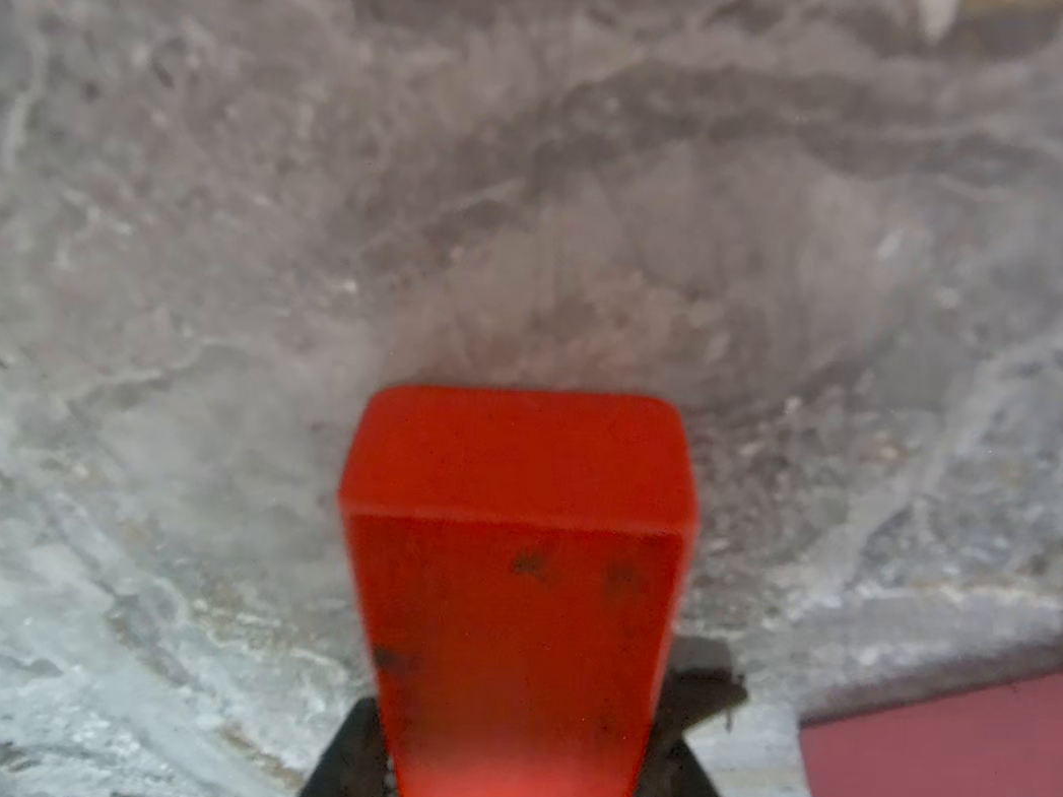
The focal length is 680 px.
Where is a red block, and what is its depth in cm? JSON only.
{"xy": [514, 499], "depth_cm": 5.4}
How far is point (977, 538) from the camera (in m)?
0.069
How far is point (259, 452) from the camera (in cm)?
6.8
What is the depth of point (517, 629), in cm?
6.2
